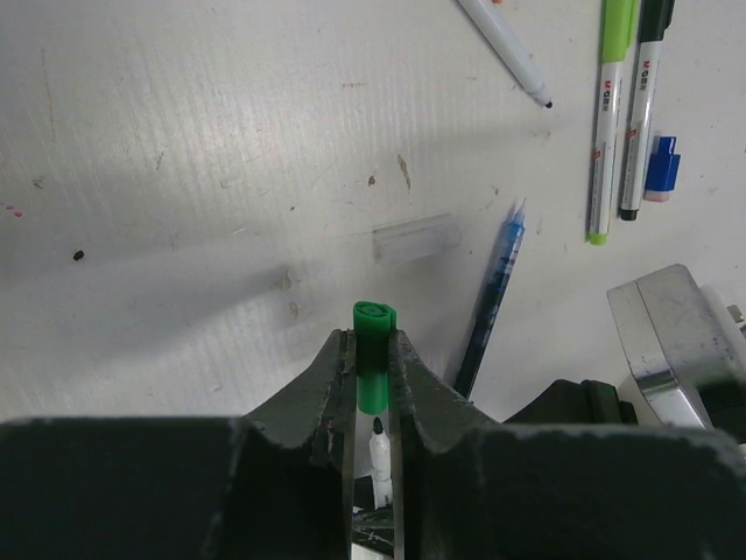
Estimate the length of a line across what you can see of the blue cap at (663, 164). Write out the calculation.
Actual size ≈ 3.3 cm
Opposite edges: (659, 191), (669, 137)
Size in the image = sqrt((669 - 659)^2 + (191 - 137)^2) = 55 px
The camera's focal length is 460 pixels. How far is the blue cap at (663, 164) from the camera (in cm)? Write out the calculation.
Depth = focal length * actual size / size in the image = 460 * 3.3 / 55 = 27.6 cm
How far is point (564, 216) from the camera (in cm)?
25.7
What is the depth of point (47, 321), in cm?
13.7
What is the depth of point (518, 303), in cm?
25.7
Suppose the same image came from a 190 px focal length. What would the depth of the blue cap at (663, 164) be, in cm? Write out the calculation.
Depth = focal length * actual size / size in the image = 190 * 3.3 / 55 = 11.4 cm
